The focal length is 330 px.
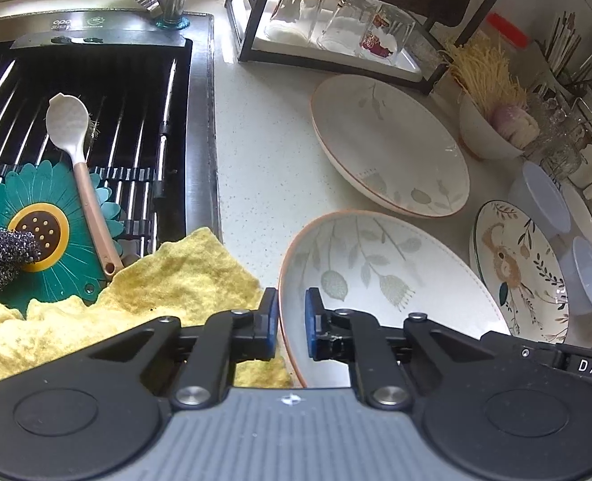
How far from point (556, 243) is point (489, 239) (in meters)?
0.212

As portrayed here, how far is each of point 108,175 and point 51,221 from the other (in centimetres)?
8.1

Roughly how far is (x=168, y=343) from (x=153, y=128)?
0.332 metres

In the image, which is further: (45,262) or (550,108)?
(550,108)

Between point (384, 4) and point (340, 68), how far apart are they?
0.133 metres

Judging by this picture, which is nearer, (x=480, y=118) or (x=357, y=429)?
(x=357, y=429)

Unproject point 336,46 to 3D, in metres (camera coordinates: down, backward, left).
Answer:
(-0.266, -0.410, -0.056)

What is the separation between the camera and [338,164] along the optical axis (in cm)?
26.4

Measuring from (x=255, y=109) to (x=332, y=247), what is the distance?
17.0 cm

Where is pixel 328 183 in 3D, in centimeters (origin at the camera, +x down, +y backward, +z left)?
(-5.0, -29.5, -2.9)

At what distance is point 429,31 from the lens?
424 mm

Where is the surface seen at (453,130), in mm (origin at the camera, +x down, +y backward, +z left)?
(-155, -434, -229)

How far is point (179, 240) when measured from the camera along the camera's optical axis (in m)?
0.237

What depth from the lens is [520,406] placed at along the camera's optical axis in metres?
0.050

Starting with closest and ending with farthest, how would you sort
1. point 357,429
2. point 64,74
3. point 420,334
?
1. point 357,429
2. point 420,334
3. point 64,74

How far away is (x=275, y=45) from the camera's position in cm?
34.3

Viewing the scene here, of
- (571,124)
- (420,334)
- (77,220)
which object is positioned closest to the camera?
(420,334)

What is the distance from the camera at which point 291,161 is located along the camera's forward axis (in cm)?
29.3

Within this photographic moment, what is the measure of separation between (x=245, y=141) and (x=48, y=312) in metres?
0.211

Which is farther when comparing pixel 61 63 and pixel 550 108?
pixel 550 108

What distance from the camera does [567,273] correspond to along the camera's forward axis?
0.345m

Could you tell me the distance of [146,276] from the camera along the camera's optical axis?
0.216 m

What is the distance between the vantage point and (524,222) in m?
0.350
